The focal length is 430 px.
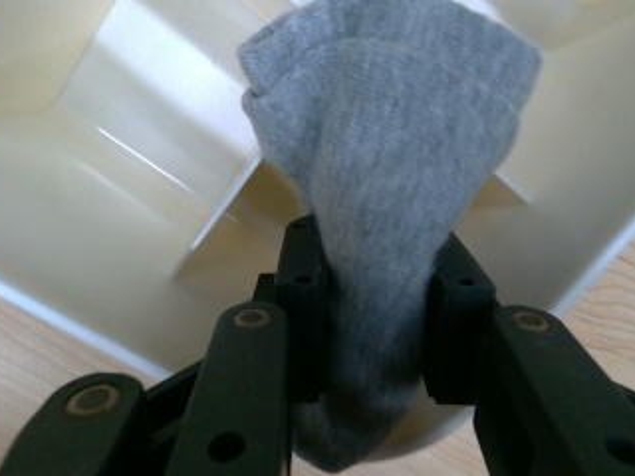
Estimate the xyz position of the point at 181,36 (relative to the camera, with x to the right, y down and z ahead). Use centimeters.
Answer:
(-4.0, -6.0, 12.9)

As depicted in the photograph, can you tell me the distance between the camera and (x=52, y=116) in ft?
0.425

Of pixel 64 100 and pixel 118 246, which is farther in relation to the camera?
pixel 64 100

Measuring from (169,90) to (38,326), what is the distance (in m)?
0.096

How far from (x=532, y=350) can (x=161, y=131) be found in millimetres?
120

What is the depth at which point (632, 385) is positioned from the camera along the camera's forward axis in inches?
7.23

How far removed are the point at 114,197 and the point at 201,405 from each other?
8.2 cm

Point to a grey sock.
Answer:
(385, 169)

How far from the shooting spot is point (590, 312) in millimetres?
171

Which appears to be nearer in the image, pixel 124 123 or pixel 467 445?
pixel 124 123

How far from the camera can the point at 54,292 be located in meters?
0.074

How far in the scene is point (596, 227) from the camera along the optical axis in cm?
8.0

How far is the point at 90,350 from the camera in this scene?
159 mm

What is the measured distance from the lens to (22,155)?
0.103m

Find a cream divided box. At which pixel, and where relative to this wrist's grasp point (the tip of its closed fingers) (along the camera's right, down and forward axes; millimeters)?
[28,187], offset (-74, -17, -18)

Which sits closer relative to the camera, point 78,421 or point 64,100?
point 78,421

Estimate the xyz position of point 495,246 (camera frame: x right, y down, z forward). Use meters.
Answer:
(0.043, 0.002, 0.102)

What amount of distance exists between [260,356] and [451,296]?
0.034 m

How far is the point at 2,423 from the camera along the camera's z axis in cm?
16.5
